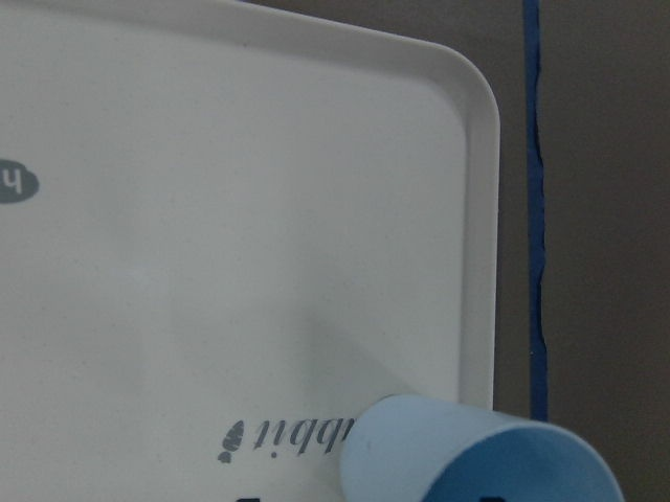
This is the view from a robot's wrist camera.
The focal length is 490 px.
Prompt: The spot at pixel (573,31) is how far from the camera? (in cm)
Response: From the lens, the spot at pixel (573,31) is about 26.6 cm away.

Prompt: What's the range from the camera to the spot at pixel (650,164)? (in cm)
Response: Measured from the camera, the spot at pixel (650,164) is 27.8 cm away.

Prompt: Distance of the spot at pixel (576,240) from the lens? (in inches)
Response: From the viewpoint of this photo, the spot at pixel (576,240) is 10.2 in away.

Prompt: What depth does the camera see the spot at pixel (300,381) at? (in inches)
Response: The spot at pixel (300,381) sits 8.2 in from the camera.

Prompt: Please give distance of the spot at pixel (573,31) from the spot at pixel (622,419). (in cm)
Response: The spot at pixel (573,31) and the spot at pixel (622,419) are 21.3 cm apart.

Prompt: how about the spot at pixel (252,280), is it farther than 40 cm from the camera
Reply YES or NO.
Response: NO

